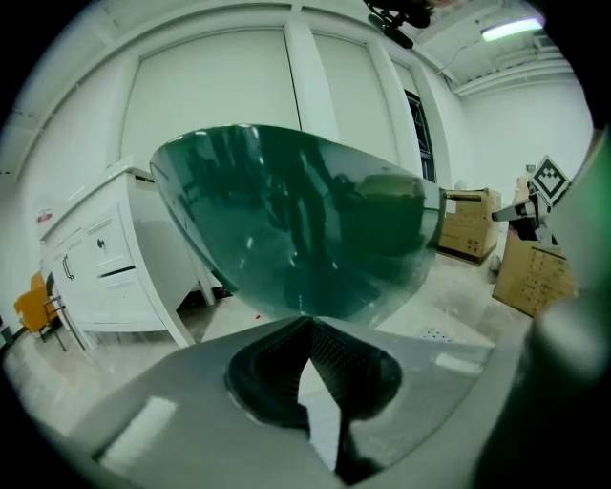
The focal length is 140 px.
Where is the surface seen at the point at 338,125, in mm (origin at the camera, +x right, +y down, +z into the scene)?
(247, -960, 949)

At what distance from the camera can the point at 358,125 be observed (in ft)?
3.29

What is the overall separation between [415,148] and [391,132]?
0.980 ft

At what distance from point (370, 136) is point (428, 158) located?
3.884 ft

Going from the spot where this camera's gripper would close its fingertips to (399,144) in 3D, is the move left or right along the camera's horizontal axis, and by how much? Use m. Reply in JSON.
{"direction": "right", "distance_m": 0.924}

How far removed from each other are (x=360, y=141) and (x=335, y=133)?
1.017 feet

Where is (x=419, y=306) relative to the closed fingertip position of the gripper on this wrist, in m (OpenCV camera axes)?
(0.527, 0.239, 0.448)

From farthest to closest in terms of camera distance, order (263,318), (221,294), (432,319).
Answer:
1. (221,294)
2. (263,318)
3. (432,319)

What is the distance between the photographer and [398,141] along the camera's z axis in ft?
3.73

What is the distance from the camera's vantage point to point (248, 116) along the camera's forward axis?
2.592ft

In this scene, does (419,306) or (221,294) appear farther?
(221,294)

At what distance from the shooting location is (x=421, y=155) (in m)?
1.43

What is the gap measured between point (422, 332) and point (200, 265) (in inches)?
46.55

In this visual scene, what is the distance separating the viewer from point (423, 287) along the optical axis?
2.226 feet

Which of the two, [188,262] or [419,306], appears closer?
[419,306]

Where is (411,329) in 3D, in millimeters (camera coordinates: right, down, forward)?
(416, 340, 453)

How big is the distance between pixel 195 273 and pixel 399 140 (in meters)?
2.07

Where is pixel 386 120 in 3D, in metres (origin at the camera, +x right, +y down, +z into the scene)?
(0.794, -1.259, 1.080)

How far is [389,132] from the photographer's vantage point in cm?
111.2

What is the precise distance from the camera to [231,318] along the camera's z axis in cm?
68.6

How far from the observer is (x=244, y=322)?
653 millimetres

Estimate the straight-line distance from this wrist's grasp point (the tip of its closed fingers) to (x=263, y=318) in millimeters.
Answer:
689

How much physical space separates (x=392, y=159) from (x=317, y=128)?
846 mm

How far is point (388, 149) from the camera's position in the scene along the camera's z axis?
3.733 feet

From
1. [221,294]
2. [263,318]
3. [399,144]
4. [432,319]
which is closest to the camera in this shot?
[432,319]
